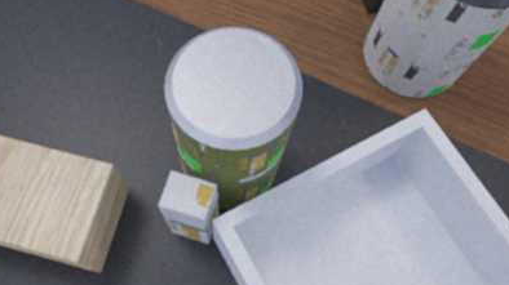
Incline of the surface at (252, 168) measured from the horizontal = 90 degrees
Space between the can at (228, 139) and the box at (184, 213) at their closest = 0.4 cm
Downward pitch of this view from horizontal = 67 degrees
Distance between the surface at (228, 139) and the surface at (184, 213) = 5.7 cm
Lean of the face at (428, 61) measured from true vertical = 0 degrees
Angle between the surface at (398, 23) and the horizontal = 90 degrees
